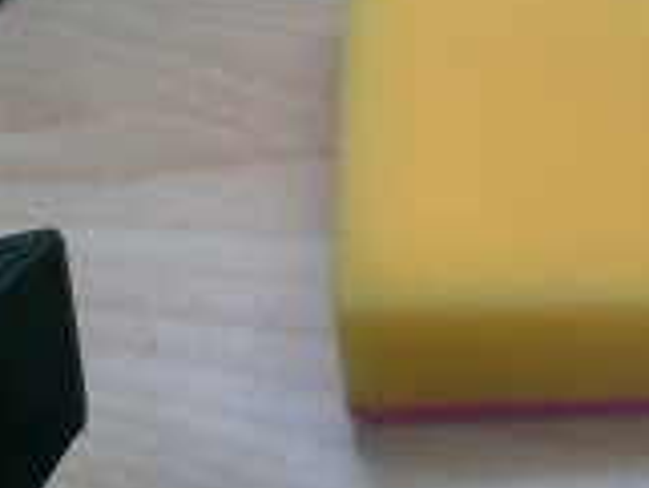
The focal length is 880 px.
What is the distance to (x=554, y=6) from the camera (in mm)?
159

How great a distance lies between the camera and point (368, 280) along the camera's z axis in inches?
4.92

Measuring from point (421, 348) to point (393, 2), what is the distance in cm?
7.2

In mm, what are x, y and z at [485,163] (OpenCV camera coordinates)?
(26, -13, 136)

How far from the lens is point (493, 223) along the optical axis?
0.13m

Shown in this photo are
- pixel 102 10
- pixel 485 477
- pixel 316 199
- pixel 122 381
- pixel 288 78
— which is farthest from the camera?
pixel 102 10

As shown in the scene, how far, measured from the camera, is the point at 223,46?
21.4 cm

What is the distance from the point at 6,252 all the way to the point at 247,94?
12.1cm

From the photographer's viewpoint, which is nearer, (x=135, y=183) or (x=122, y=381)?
(x=122, y=381)

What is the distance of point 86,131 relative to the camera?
200 millimetres

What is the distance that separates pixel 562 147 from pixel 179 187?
8.3 cm

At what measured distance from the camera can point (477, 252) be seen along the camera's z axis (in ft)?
0.41

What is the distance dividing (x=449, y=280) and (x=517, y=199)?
0.02 meters

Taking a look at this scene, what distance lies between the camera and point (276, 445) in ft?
0.47

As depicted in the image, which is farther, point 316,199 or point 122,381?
point 316,199

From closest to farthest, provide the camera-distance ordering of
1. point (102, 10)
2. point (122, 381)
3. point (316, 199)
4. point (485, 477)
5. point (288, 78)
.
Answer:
1. point (485, 477)
2. point (122, 381)
3. point (316, 199)
4. point (288, 78)
5. point (102, 10)

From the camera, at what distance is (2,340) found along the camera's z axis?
0.262 feet

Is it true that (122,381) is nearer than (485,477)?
No

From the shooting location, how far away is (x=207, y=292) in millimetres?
167

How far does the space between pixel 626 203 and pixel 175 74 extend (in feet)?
0.39

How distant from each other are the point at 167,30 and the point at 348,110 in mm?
89

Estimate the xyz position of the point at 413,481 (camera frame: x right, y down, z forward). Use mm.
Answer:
(14, 37, 137)

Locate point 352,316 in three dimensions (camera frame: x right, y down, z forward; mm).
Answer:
(4, 10, 124)
